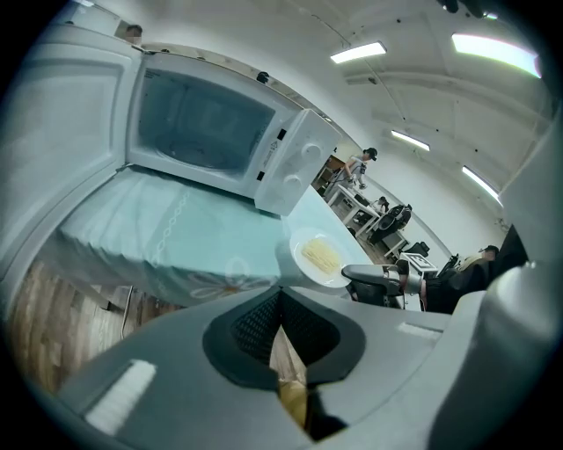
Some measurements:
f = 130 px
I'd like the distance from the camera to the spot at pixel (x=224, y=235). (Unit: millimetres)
The camera is 227 mm from the spot at pixel (x=224, y=235).

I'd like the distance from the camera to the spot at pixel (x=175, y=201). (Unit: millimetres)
The camera is 215 mm from the spot at pixel (x=175, y=201).

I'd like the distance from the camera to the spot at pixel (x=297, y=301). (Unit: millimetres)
The camera is 79 mm from the spot at pixel (x=297, y=301).

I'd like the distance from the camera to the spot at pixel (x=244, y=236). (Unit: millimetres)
The camera is 249 mm from the spot at pixel (x=244, y=236).

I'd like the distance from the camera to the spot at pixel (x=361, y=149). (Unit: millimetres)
The camera is 4012 mm from the spot at pixel (x=361, y=149).

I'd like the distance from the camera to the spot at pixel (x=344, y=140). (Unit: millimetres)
The camera is 4022 mm from the spot at pixel (x=344, y=140).

